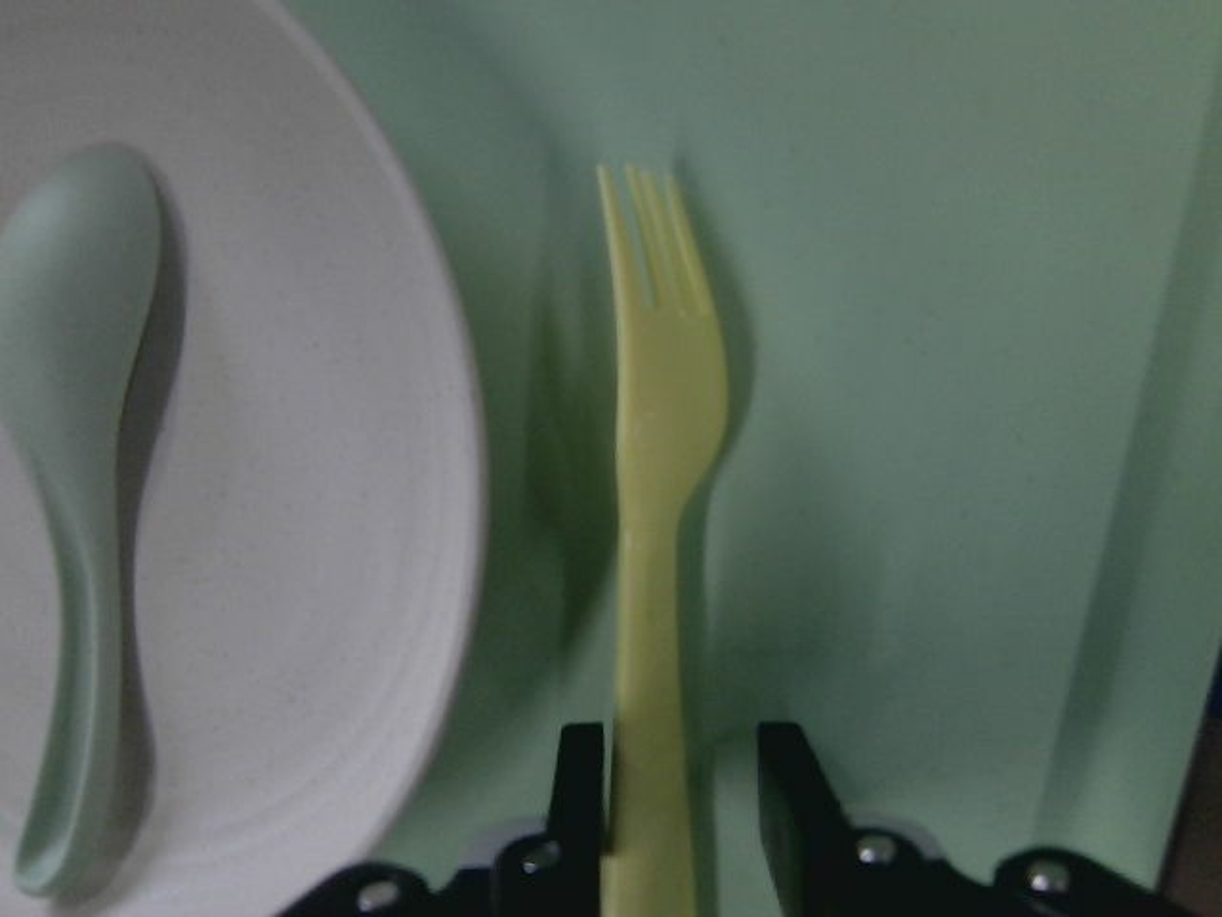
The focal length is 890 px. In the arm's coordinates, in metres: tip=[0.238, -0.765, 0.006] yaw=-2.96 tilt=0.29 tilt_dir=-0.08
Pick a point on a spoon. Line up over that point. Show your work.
Spoon: pixel (83, 237)
Spot straight below the gripper: (681, 780)
Offset right in the image ≈ -0.103 m
Offset up in the image ≈ 0.101 m
Image right, in the arm's axes = (cos(yaw), sin(yaw)) = (cos(-2.96), sin(-2.96)) = (-0.984, -0.181)
Image up, in the arm's axes = (-sin(yaw), cos(yaw)) = (0.181, -0.984)
Move = offset right * image right + offset up * image up = -0.103 * (-0.984, -0.181) + 0.101 * (0.181, -0.984) = (0.120, -0.081) m
Target = tip + move = (0.238, -0.765) + (0.120, -0.081) = (0.358, -0.846) m
Distance to move = sqrt(0.120^2 + (-0.081)^2) = 0.145 m
Lined up already (within 0.02 m)? 0.145 >= 0.02, so no
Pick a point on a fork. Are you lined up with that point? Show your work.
Fork: pixel (669, 333)
Spot straight below the gripper: (681, 780)
Offset right in the image ≈ 0.001 m
Offset up in the image ≈ 0.080 m
Image right, in the arm's axes = (cos(yaw), sin(yaw)) = (cos(-2.96), sin(-2.96)) = (-0.984, -0.181)
Image up, in the arm's axes = (-sin(yaw), cos(yaw)) = (0.181, -0.984)
Move = offset right * image right + offset up * image up = 0.001 * (-0.984, -0.181) + 0.080 * (0.181, -0.984) = (0.013, -0.079) m
Target = tip + move = (0.238, -0.765) + (0.013, -0.079) = (0.251, -0.844) m
Distance to move = sqrt(0.013^2 + (-0.079)^2) = 0.080 m
Lined up (within 0.02 m)? 0.080 >= 0.02, so no
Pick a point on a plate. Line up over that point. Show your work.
Plate: pixel (302, 438)
Spot straight below the gripper: (681, 780)
Offset right in the image ≈ -0.069 m
Offset up in the image ≈ 0.063 m
Image right, in the arm's axes = (cos(yaw), sin(yaw)) = (cos(-2.96), sin(-2.96)) = (-0.984, -0.181)
Image up, in the arm's axes = (-sin(yaw), cos(yaw)) = (0.181, -0.984)
Move = offset right * image right + offset up * image up = -0.069 * (-0.984, -0.181) + 0.063 * (0.181, -0.984) = (0.079, -0.050) m
Target = tip + move = (0.238, -0.765) + (0.079, -0.050) = (0.317, -0.815) m
Distance to move = sqrt(0.079^2 + (-0.050)^2) = 0.093 m
Lined up already (within 0.02 m)? 0.093 >= 0.02, so no
